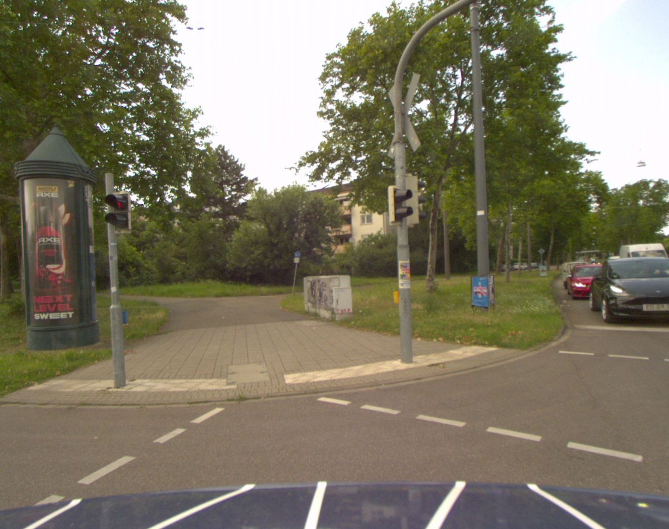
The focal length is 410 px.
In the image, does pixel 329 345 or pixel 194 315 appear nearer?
pixel 329 345

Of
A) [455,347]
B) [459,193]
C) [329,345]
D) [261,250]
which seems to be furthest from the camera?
[261,250]

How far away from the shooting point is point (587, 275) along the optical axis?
18816mm

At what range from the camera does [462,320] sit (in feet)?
36.7

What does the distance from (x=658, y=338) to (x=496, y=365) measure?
4535mm

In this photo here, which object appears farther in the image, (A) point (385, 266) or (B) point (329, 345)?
(A) point (385, 266)

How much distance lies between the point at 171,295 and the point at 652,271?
86.0 feet

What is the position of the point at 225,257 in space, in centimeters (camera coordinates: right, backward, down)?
(-984, -3650, -61)

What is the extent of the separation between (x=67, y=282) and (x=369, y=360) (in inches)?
285

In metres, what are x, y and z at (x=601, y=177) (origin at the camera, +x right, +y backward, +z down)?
(24.61, -38.84, -7.93)

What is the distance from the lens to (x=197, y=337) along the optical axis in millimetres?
11975

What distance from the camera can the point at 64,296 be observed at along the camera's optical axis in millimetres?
9337

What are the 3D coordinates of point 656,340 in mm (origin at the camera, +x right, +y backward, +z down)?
(6700, -8705, 1585)

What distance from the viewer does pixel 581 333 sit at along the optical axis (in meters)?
9.95

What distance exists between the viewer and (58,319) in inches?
363

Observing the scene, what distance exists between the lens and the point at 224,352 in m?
9.25

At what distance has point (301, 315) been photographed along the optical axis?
15.6m

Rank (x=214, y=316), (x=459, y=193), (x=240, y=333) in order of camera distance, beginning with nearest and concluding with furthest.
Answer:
1. (x=240, y=333)
2. (x=214, y=316)
3. (x=459, y=193)

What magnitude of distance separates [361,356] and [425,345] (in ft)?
5.27

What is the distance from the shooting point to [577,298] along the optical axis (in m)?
17.1

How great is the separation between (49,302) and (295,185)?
27886mm

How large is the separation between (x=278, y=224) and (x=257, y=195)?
3.64 metres
